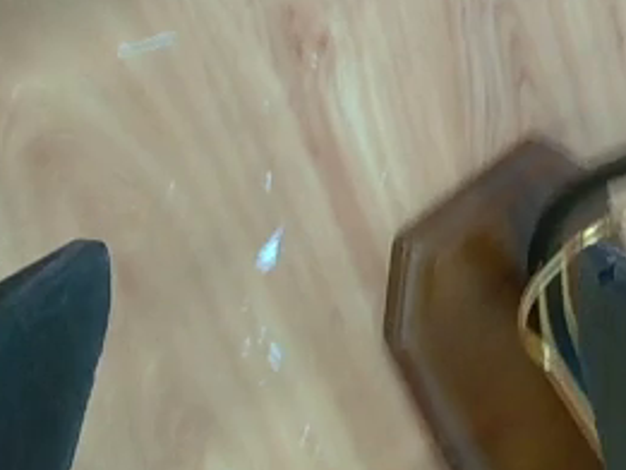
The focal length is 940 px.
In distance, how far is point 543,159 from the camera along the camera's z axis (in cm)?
43.2

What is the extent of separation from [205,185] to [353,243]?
0.072 meters

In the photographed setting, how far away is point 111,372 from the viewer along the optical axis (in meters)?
0.347

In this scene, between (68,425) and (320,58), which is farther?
(320,58)

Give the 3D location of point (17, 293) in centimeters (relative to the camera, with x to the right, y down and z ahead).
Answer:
(-3.7, 0.7, 12.0)

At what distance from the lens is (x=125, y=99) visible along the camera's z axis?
0.332 meters

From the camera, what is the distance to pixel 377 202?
39.4 cm

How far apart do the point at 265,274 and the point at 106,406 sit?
0.249ft

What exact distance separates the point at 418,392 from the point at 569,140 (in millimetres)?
143

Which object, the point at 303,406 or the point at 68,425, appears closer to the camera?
the point at 68,425

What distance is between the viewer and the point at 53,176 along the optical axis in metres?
0.324

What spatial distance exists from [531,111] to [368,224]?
0.102 metres

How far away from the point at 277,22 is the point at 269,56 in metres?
0.013

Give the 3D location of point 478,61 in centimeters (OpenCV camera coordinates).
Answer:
(7.4, -7.8, 41.0)

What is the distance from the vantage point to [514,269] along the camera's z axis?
415mm

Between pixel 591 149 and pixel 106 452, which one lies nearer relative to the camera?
pixel 106 452

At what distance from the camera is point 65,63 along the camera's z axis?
1.049 feet

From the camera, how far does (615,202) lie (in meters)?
0.468

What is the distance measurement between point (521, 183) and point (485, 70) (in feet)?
0.178

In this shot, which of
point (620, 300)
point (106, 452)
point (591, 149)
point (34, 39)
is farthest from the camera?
point (591, 149)

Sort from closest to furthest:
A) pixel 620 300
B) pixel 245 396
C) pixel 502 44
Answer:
1. pixel 620 300
2. pixel 245 396
3. pixel 502 44

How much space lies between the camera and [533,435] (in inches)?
17.30

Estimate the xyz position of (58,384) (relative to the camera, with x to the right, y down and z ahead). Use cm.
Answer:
(-3.4, 2.0, 13.2)
